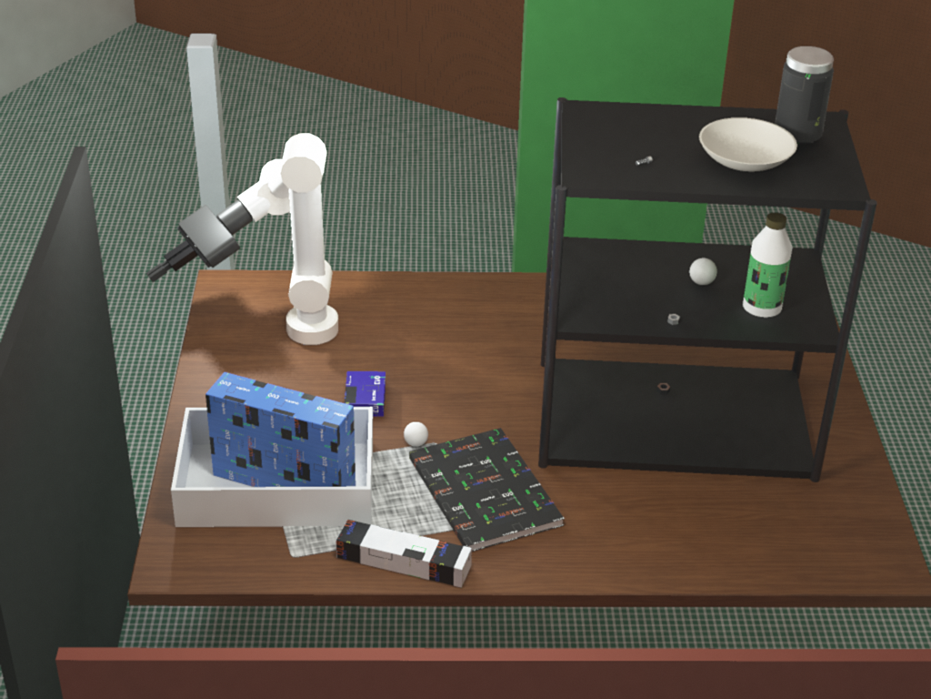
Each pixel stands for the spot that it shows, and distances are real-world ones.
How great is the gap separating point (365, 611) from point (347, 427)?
98.1cm

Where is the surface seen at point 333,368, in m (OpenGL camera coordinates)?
(-0.232, -0.033, -2.720)

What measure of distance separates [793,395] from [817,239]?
281 mm

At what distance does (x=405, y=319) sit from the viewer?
112.04 inches

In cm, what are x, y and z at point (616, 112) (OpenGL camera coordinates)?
(23.5, 36.7, -240.5)

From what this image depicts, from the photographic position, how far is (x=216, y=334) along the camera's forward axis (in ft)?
9.166

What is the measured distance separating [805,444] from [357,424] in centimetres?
73.6

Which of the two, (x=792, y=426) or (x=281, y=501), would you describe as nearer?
(x=281, y=501)

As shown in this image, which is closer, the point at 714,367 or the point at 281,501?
the point at 281,501

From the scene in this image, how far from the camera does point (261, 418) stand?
2.361 meters

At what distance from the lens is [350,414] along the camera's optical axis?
2.357 metres

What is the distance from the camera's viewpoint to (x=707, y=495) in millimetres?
2470

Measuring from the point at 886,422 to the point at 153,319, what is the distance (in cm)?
189.0

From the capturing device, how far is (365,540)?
2.312 metres

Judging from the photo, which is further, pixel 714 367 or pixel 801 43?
pixel 801 43

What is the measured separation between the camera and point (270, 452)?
7.862 ft

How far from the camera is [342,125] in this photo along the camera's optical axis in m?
4.961

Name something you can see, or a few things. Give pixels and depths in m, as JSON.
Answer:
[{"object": "bottle", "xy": [768, 268], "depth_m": 2.355}]
